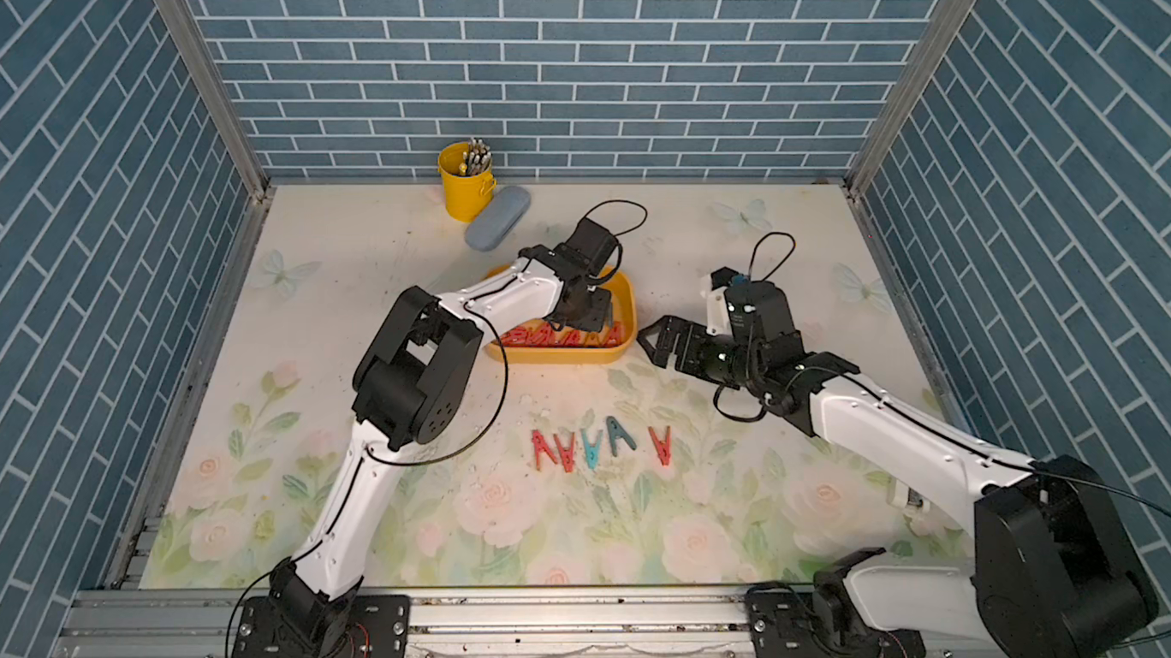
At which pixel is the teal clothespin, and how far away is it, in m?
(616, 432), 0.906 m
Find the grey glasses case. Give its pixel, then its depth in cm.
(495, 222), 112.2 cm
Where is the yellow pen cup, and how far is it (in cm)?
(469, 183), 110.4 cm
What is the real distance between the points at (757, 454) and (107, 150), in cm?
97.5
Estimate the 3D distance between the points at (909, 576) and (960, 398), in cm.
54.2
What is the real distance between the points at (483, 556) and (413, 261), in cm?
50.0
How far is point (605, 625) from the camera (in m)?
0.767
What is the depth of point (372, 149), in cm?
120.9
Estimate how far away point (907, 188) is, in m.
1.124
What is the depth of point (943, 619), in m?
0.533
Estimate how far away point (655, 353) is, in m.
0.792
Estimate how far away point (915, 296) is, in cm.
110.1
